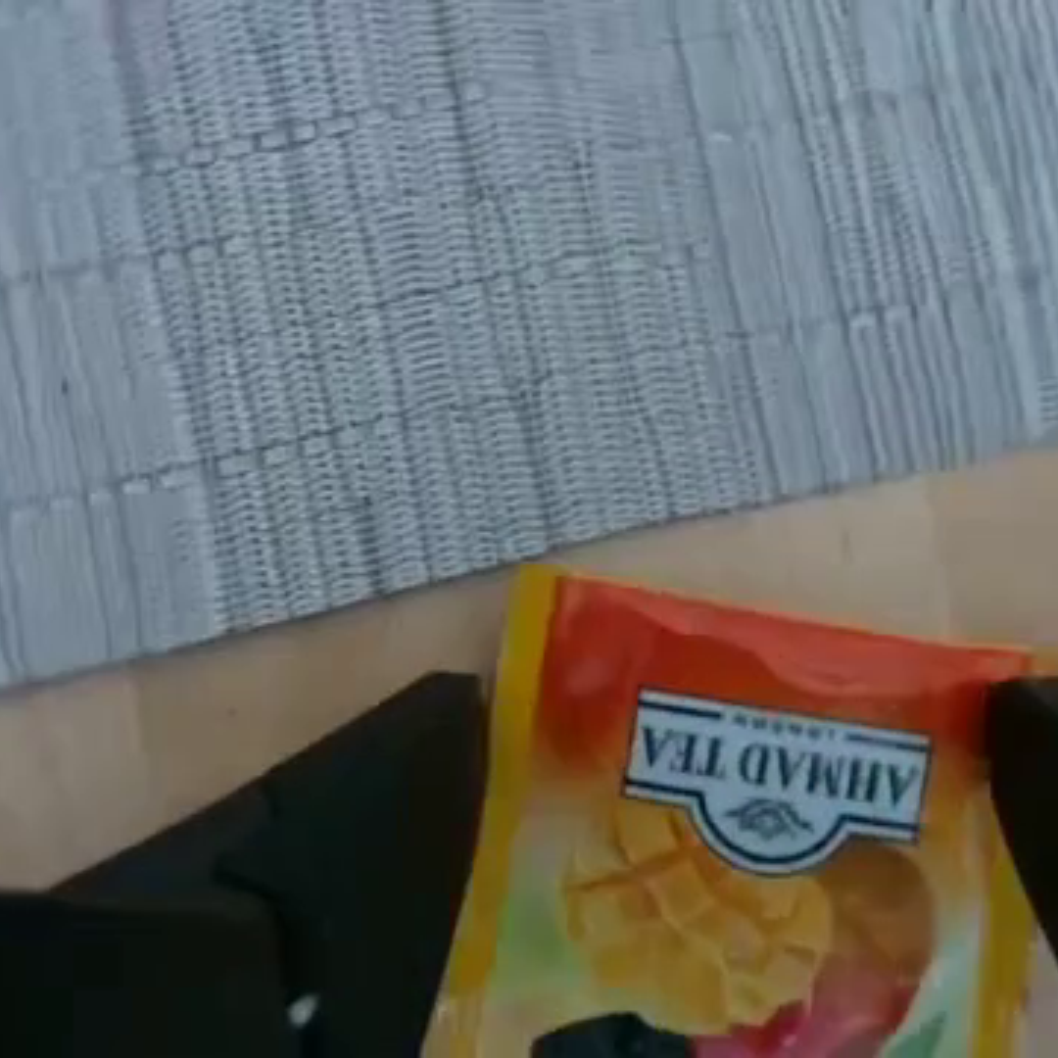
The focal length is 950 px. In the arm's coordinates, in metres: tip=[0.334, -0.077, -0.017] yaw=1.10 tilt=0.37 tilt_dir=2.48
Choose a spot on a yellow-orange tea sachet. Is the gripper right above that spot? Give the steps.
Yellow-orange tea sachet: pixel (742, 839)
Where the gripper would land: (735, 693)
Gap right in the picture: about -0.001 m
Gap up in the picture: about -0.014 m
Picture right, in the arm's axes = (cos(yaw), sin(yaw)) = (cos(1.10), sin(1.10)) = (0.454, 0.891)
Picture up, in the arm's axes = (-sin(yaw), cos(yaw)) = (-0.891, 0.454)
Move = gap right * picture right + gap up * picture up = -0.001 * (0.454, 0.891) + (-0.014) * (-0.891, 0.454) = (0.012, -0.007) m
Goal = tip + move = (0.334, -0.077) + (0.012, -0.007) = (0.346, -0.084) m
Distance to move = sqrt(0.012^2 + (-0.007)^2) = 0.014 m
Lined up (within 0.02 m)? 0.014 < 0.02, so yes
